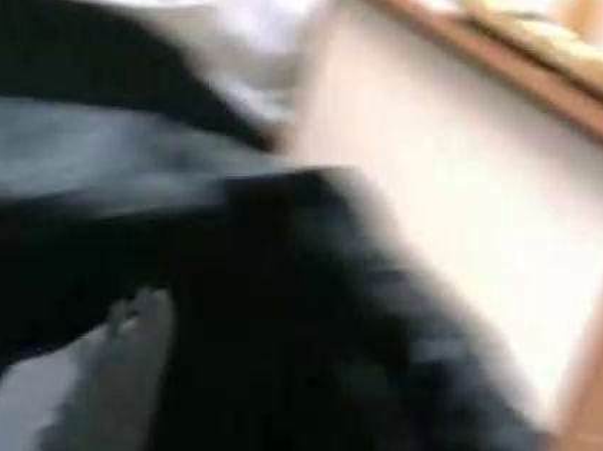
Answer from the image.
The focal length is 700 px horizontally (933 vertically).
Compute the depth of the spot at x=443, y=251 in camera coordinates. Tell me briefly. Maybe 53.2 cm.
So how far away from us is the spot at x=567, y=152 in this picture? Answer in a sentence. It's roughly 45.6 cm from the lens.
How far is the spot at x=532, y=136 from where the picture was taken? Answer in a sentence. It's about 47.9 cm away.
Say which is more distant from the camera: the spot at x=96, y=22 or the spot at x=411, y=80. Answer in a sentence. The spot at x=96, y=22 is the more distant one.
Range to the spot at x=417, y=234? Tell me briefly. Around 55.6 cm.
